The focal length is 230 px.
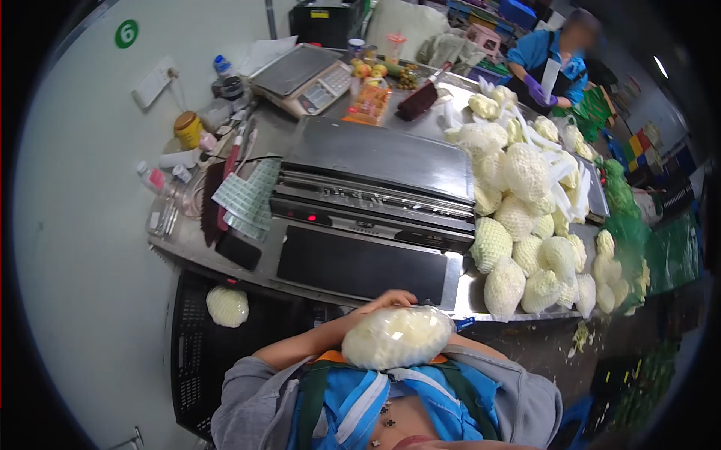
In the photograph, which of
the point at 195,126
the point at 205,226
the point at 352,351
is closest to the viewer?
the point at 352,351

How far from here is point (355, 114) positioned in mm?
781

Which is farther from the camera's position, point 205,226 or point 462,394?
point 205,226

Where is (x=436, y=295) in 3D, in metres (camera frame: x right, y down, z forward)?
(0.164, 0.186, 0.517)

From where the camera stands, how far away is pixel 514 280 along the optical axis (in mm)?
566

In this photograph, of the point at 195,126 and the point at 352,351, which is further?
the point at 195,126

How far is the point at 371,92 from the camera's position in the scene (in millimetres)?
839

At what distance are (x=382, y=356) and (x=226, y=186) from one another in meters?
0.644

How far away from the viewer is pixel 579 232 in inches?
33.46

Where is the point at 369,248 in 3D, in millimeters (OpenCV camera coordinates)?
(3, 72, 540)

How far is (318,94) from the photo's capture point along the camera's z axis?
0.795 meters

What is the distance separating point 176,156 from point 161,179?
0.329 ft

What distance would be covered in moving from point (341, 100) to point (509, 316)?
3.298 feet

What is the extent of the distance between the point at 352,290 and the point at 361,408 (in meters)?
0.339

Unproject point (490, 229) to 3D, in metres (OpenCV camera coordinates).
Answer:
(0.365, 0.033, 0.623)

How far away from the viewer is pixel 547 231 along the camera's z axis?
653mm

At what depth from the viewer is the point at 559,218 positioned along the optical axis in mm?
684

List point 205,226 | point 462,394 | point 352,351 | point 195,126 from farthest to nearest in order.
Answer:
point 195,126 > point 205,226 > point 352,351 > point 462,394

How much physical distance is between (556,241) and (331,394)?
2.607 feet

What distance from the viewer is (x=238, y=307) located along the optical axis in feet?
2.100

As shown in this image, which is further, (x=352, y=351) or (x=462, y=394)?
(x=352, y=351)

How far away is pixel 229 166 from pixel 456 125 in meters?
0.882

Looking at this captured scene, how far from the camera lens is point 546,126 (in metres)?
0.919
